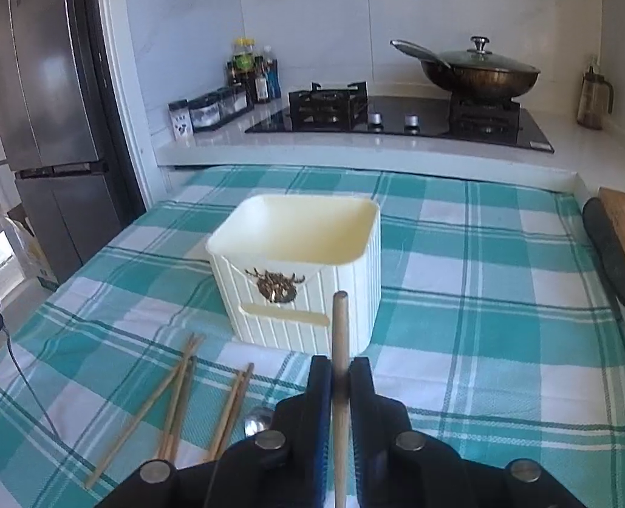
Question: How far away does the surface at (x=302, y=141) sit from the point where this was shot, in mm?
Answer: 809

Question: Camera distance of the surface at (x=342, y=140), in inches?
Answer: 31.2

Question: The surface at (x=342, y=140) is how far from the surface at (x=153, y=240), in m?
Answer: 0.447

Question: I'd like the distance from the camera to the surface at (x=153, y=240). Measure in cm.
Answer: 63.7

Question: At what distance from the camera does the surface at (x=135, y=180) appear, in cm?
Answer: 93.8

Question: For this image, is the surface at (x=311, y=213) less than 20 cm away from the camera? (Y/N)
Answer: N.

